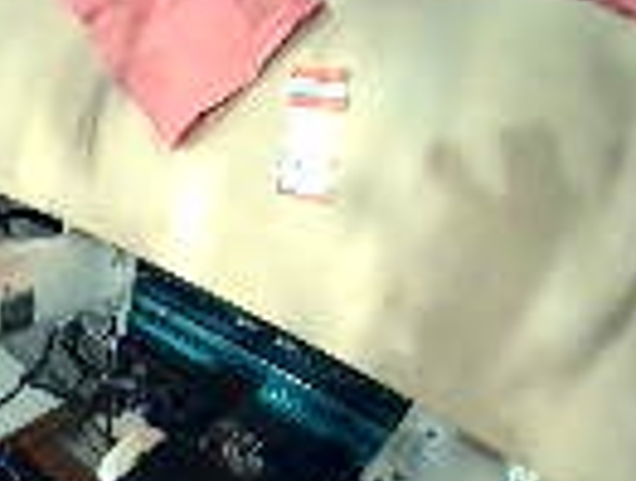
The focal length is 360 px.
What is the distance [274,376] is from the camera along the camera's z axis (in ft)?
1.19

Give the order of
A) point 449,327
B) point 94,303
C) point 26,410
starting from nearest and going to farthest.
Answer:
point 449,327
point 94,303
point 26,410

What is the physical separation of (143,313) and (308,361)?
209 millimetres

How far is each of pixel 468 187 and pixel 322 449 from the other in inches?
11.17

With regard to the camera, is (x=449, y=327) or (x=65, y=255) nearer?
(x=449, y=327)

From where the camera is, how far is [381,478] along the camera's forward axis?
12.72 inches

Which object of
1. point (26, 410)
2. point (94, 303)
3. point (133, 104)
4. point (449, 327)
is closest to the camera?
point (449, 327)

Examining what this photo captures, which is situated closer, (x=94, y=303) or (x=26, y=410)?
(x=94, y=303)

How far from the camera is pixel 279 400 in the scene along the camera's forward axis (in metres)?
0.36

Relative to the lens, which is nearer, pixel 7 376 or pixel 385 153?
pixel 385 153

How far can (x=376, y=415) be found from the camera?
0.34 m

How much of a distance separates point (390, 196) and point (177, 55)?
203 millimetres

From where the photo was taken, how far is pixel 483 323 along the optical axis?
0.26 m

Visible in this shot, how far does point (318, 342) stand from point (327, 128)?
16.0 cm

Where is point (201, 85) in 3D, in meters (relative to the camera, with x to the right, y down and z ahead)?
(-0.084, -0.128, 0.284)

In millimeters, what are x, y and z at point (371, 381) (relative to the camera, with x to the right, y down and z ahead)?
(55, 126, 336)

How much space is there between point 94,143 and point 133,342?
0.25 meters

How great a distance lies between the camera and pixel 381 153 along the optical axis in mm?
266

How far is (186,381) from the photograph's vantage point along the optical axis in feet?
1.30

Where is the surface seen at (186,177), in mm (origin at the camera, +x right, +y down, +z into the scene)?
(-108, -58, 309)

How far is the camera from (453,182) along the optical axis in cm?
25.6

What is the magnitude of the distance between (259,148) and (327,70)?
0.08 metres

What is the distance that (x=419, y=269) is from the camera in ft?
0.88
